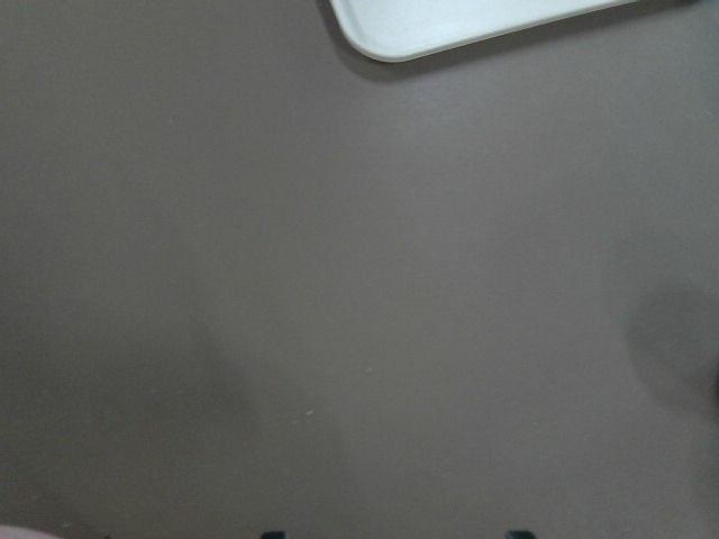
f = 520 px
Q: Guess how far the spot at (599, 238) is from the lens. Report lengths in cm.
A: approximately 33.0 cm
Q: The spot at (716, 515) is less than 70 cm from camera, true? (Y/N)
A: Y
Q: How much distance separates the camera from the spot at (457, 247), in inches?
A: approximately 12.7 in
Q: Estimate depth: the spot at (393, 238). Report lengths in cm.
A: approximately 32.1 cm
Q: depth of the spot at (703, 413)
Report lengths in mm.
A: approximately 311 mm
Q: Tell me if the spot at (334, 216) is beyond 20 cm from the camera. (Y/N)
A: Y
